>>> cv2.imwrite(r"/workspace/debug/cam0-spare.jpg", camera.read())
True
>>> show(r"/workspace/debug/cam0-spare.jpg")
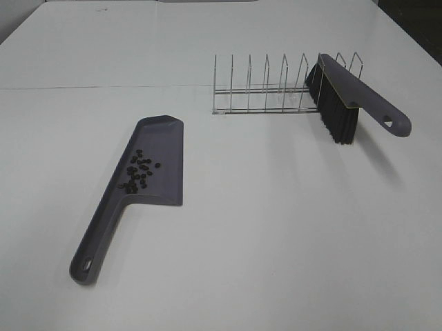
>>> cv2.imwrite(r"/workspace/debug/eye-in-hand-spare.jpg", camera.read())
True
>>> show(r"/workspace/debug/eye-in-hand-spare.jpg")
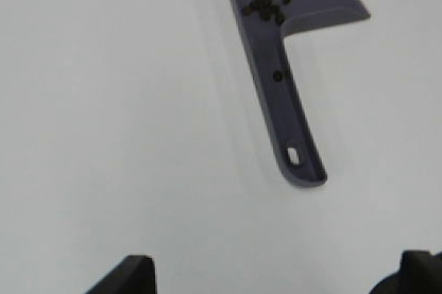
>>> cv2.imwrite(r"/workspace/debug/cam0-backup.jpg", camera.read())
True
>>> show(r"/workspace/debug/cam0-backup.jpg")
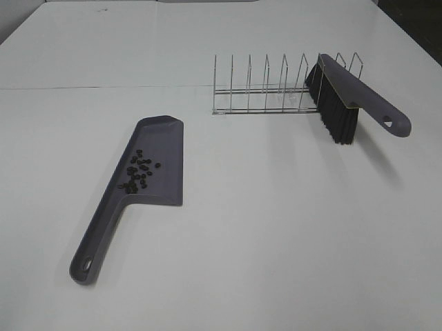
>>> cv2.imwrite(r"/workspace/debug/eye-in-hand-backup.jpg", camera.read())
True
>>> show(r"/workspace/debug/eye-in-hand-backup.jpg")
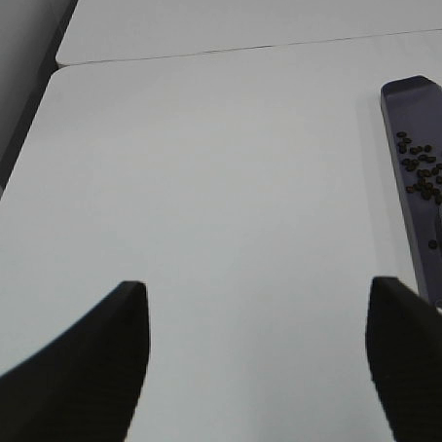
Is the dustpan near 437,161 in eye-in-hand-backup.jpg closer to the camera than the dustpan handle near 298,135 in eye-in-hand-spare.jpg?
No.

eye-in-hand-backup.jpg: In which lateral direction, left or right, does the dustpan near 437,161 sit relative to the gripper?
right

